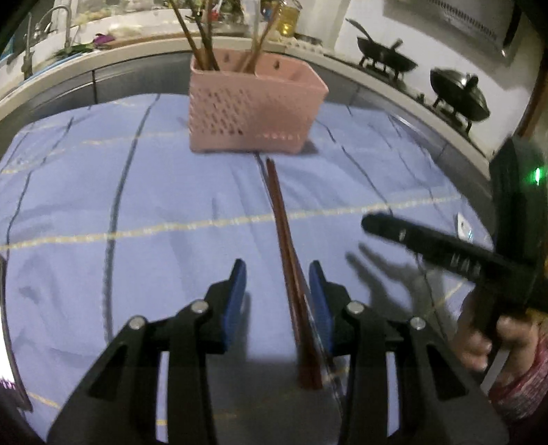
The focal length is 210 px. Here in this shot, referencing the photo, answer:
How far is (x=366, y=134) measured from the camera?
1.374 feet

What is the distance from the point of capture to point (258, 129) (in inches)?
9.42

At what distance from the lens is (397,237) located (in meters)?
0.14

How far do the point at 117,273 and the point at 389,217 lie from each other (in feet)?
0.72

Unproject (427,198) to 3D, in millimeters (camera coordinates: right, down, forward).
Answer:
(290, -44, 325)

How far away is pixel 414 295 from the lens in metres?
0.20

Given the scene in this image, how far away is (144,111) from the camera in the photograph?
276 millimetres

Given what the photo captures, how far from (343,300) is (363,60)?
42.76 inches

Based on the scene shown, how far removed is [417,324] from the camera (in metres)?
0.06

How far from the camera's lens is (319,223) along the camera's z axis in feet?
0.73

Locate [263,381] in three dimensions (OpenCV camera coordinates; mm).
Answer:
(-8, 114, 121)

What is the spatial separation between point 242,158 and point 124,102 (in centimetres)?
29.0

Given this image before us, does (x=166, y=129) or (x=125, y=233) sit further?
(x=166, y=129)

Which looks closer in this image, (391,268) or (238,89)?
(238,89)

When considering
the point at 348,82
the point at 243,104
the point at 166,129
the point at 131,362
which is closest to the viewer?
the point at 131,362

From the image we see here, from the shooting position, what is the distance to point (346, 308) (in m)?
0.07

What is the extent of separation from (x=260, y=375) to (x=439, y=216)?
0.38 m
